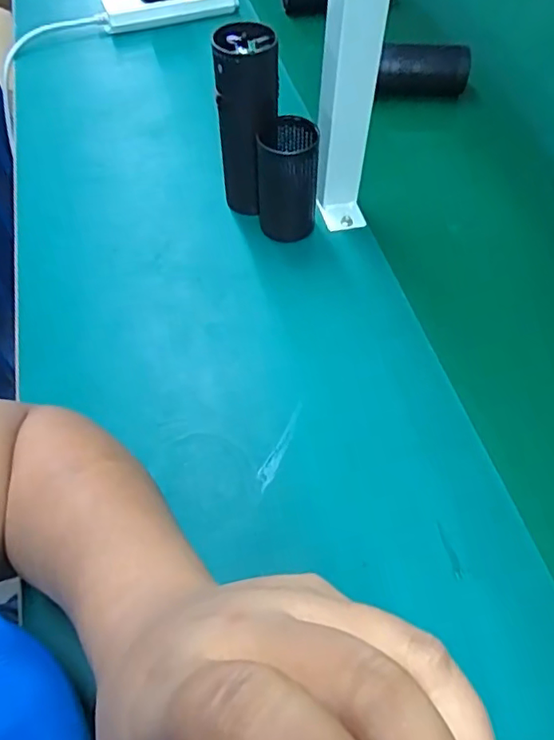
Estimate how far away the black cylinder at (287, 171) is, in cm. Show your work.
Opposite edges: (287, 115), (287, 243)
True size ≈ 12.0 cm
Apparent size = 243 - 115 = 128 px
Focal length ≈ 560 px
Distance from the camera = focal length * true size / apparent size = 560 * 12.0 / 128 = 52.5 cm
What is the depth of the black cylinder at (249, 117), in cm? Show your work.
Opposite edges: (243, 21), (249, 216)
True size ≈ 18.2 cm
Apparent size = sqrt((249 - 243)^2 + (216 - 21)^2) = 195 px
Distance from the camera = focal length * true size / apparent size = 560 * 18.2 / 195 = 52.3 cm
